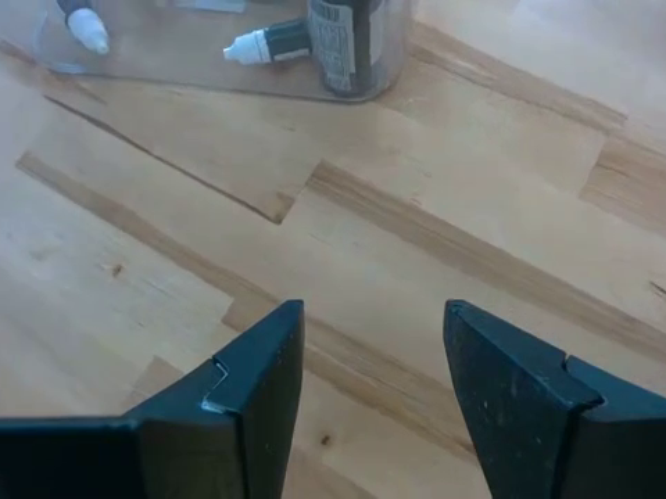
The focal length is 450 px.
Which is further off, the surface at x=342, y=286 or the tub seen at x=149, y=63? tub seen at x=149, y=63
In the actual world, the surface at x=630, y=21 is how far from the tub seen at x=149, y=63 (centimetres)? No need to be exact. 28
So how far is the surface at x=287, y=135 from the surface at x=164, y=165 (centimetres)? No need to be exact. 7
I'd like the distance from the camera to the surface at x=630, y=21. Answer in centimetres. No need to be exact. 25
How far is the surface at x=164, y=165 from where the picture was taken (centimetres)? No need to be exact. 25
